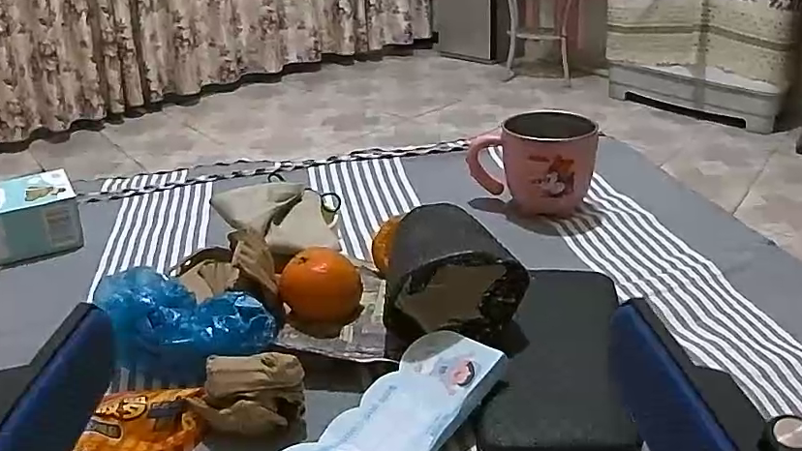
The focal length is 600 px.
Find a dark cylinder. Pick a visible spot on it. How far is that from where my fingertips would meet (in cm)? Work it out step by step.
Where the fingertips would meet: at (356, 297), depth ≈ 13.1 cm
Dark cylinder: at (451, 276), depth ≈ 30.8 cm
Forward = object depth - fingertip depth = 30.8 - 13.1 = 17.7 cm
Right of the fingertips ≈ 5.0 cm
Down from the fingertips ≈ 3.7 cm
Distance = √(forward² + right² + down²) = √(17.7² + 5.0² + 3.7²) = 18.8 cm
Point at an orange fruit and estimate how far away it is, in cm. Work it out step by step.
Position in the image: (321, 285)
Edges: (278, 286), (361, 286)
Apparent size = 361 - 278 = 83 px
True size ≈ 4.8 cm
Distance = focal length · true size / apparent size = 600 · 4.8 / 83 = 34.7 cm
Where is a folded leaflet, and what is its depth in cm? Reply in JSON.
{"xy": [369, 431], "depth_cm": 26.7}
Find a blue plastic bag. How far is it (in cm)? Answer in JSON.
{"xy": [180, 315], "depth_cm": 30.0}
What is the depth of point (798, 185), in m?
1.453
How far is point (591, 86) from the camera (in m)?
2.492
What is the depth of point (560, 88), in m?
2.490
